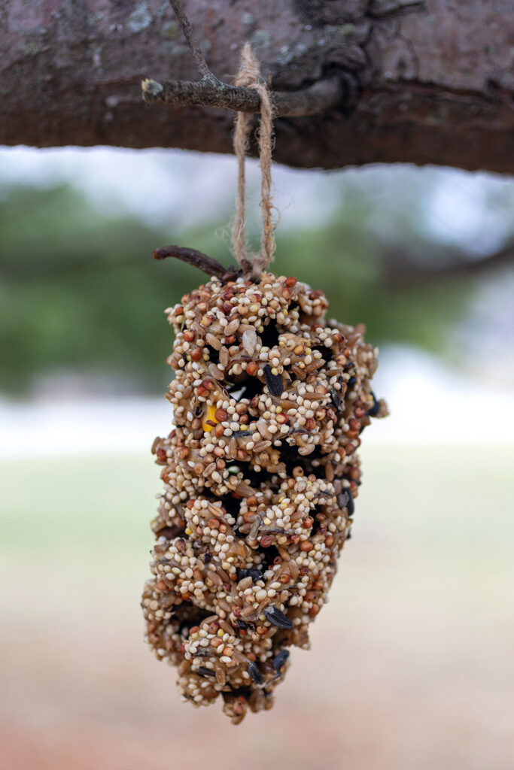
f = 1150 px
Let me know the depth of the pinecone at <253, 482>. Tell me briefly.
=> Close to 362 millimetres.
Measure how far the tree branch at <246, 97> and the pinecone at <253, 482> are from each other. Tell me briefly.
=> approx 119 millimetres
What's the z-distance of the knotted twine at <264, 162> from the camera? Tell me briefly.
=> The knotted twine at <264, 162> sits about 363 millimetres away.
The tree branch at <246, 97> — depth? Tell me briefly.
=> Depth: 348 millimetres.
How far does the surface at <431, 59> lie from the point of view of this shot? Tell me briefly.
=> That's 402 millimetres.
